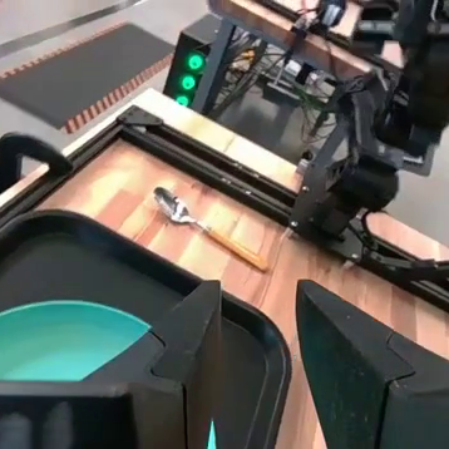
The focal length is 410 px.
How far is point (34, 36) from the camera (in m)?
2.412
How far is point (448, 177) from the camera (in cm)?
320.5
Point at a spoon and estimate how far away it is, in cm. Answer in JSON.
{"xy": [174, 208], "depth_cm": 58.1}
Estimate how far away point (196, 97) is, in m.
1.867
